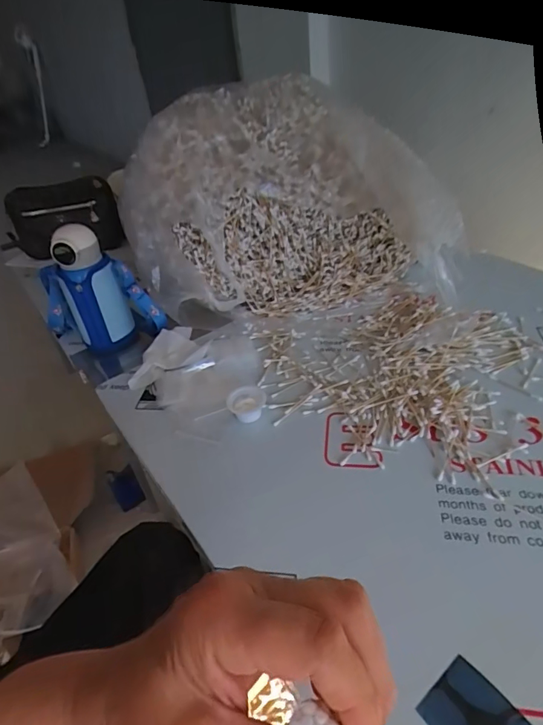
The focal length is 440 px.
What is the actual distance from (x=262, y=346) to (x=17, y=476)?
0.66 m

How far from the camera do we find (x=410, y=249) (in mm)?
816

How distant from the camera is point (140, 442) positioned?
2.027ft

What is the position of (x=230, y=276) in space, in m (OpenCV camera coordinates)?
(-0.072, -0.151, 0.777)

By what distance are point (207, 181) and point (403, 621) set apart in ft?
2.24

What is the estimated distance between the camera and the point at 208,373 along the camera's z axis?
2.194ft

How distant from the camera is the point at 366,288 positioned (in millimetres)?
816

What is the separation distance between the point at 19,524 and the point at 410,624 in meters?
0.85

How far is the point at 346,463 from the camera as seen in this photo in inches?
21.25

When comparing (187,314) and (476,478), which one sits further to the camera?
(187,314)

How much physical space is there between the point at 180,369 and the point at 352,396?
0.881 feet

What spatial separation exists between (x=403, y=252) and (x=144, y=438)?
0.56 meters

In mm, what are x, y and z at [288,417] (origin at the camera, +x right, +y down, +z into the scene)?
(24, 76, 608)

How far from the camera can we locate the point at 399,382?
624mm

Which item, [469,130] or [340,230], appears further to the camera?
[469,130]

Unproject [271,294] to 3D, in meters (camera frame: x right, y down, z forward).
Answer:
(-0.001, -0.125, 0.817)

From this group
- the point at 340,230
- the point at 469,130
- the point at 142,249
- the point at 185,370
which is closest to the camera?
the point at 185,370

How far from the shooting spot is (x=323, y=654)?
14.8 centimetres

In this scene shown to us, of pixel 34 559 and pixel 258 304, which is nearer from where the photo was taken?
pixel 258 304

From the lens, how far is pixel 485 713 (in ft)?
1.13

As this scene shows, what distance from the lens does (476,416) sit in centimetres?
56.5

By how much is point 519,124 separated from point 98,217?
3.905 ft

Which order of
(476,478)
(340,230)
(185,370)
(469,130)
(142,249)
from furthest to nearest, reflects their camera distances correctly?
(469,130) > (340,230) > (142,249) > (185,370) > (476,478)
